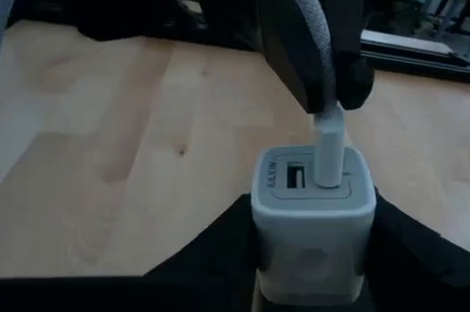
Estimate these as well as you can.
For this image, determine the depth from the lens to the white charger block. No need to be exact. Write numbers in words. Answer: eighty-two millimetres
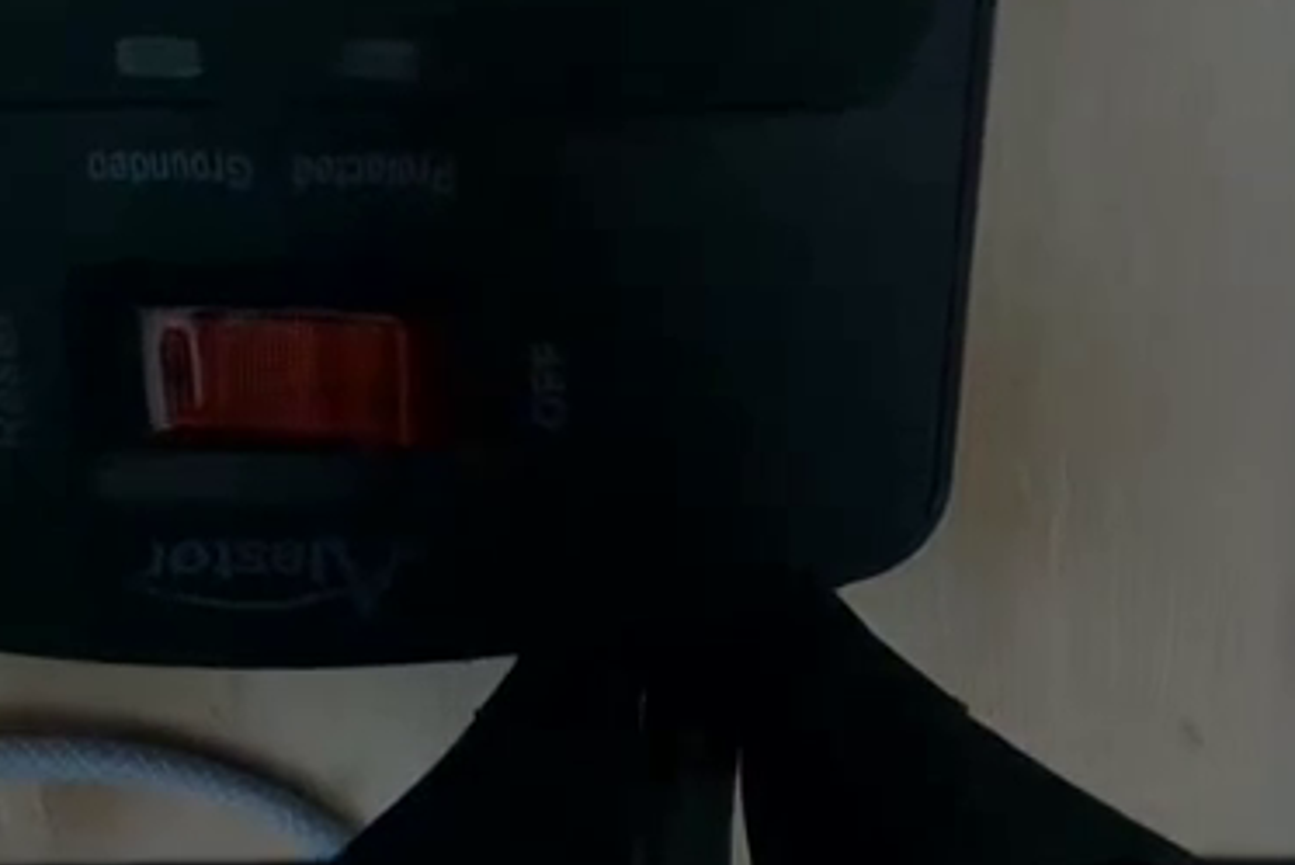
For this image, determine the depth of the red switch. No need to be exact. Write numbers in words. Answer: eighty-one millimetres
